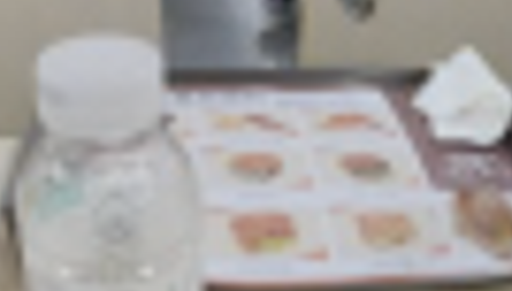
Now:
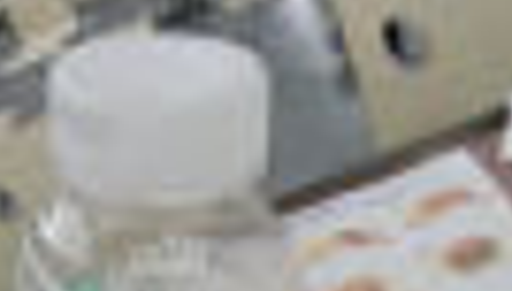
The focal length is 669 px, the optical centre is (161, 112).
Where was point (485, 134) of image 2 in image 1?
[403, 85]
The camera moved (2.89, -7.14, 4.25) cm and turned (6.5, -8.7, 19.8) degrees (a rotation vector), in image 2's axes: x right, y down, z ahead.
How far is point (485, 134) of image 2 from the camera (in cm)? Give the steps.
In image 1: (403, 85)
Lens distortion: too large to triangulate
Estimated depth ~ 54.3 cm
